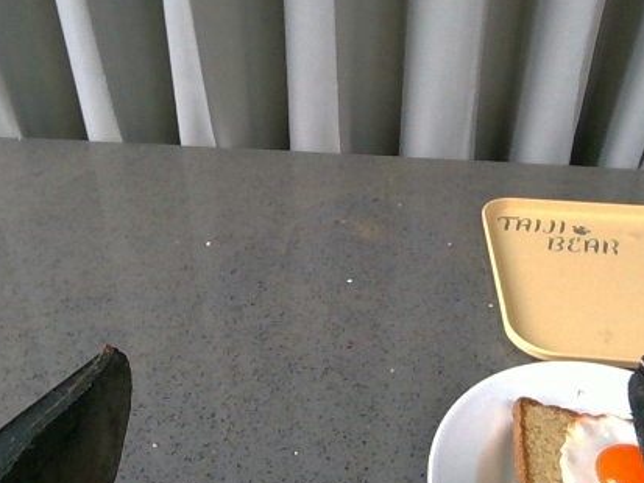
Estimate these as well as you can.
Compute the distance along the gripper's forward axis from the finger tips to the plate at pixel column 470, row 468.

6.0 in

Relative to my gripper, is the plate at pixel column 470, row 468 on the left or the right?

Right

